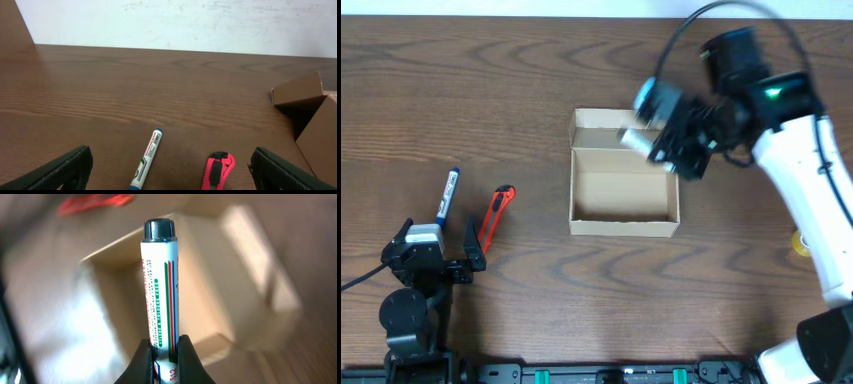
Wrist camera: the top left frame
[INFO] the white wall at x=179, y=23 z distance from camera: 0.53 meters.
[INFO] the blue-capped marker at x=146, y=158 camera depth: 0.24 meters.
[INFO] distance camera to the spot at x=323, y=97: 0.24 meters.
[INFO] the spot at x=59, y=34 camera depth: 0.60 meters.
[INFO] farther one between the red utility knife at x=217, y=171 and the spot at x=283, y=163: The red utility knife at x=217, y=171.
